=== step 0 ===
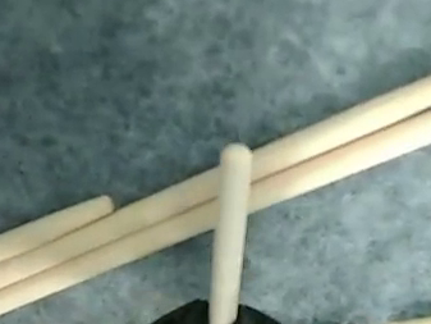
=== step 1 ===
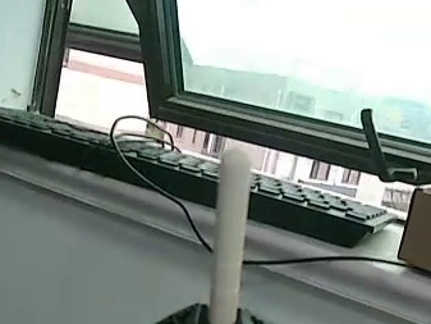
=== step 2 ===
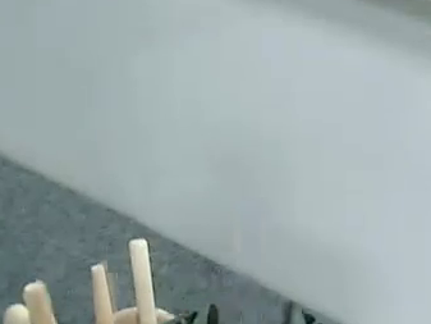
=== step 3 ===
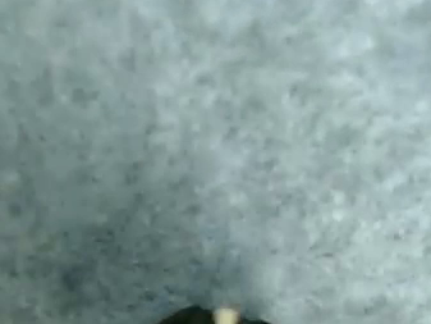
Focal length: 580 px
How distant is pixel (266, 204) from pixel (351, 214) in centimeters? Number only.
1.6

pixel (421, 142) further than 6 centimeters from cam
Yes

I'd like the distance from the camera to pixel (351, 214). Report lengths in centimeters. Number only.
10.4

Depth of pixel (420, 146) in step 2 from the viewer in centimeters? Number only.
34.5

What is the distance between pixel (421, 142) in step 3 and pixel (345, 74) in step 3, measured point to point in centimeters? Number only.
1.8

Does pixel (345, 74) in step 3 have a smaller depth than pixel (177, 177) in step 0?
Yes

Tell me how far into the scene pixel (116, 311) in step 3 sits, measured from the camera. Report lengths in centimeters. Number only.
11.5

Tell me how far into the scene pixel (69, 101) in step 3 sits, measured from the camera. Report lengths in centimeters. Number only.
10.2

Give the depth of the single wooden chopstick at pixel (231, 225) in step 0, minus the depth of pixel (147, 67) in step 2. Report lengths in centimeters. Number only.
-32.2

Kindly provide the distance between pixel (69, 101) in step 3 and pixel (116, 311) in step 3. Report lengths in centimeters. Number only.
4.2

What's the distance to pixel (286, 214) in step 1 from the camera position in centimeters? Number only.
41.1

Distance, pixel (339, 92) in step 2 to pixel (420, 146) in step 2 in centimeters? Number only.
6.0

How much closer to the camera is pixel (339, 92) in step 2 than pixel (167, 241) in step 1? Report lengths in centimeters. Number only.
12.9

